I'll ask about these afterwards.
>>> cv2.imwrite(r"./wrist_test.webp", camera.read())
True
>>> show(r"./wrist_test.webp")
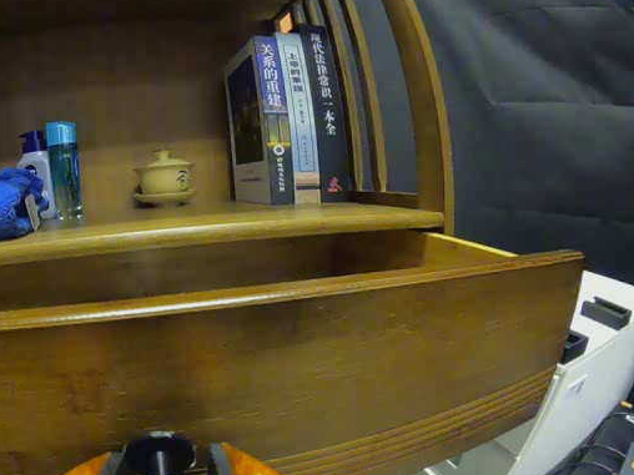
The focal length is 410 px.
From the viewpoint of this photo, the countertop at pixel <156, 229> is 27.9cm away.
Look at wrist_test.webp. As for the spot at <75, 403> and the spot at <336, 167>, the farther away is the spot at <336, 167>.
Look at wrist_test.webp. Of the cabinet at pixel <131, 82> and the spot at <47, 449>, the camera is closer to the spot at <47, 449>.
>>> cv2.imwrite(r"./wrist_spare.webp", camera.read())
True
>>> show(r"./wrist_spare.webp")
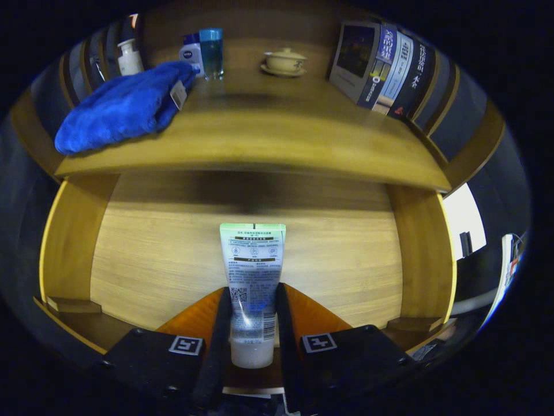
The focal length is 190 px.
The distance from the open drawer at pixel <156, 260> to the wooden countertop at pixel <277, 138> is 22.3cm.
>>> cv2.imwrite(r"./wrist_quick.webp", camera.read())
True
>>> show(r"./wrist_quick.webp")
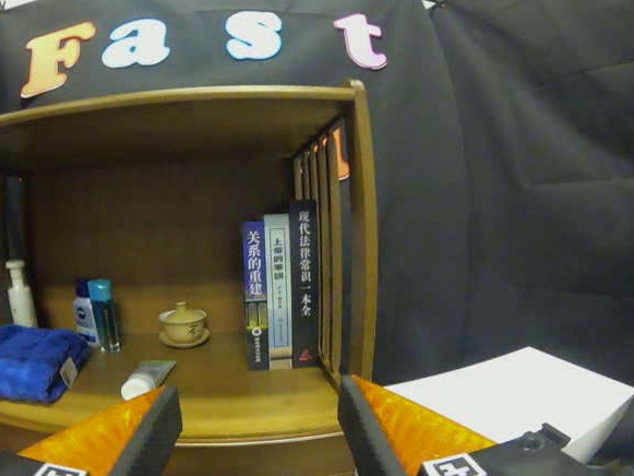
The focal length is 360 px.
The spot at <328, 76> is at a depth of 109.6cm.
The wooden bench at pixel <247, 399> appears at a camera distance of 40.1cm.
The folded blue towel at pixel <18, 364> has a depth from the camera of 32.2cm.
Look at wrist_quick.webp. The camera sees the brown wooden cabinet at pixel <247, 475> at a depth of 31.7cm.
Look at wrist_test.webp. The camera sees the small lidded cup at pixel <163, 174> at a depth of 51.9cm.
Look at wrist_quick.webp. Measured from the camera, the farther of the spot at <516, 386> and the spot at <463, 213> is the spot at <463, 213>.
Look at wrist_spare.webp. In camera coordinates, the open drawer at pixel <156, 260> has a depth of 20.1cm.
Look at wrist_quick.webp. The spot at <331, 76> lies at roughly 109.8cm from the camera.
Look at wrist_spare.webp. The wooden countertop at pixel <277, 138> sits 17.8cm from the camera.
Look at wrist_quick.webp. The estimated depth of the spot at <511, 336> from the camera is 104.9cm.
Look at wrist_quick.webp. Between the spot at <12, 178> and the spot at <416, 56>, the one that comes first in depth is the spot at <12, 178>.
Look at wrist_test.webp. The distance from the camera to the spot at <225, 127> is 64.6cm.
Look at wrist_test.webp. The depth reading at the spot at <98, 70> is 54.1cm.
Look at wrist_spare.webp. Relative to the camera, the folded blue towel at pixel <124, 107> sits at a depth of 11.7cm.
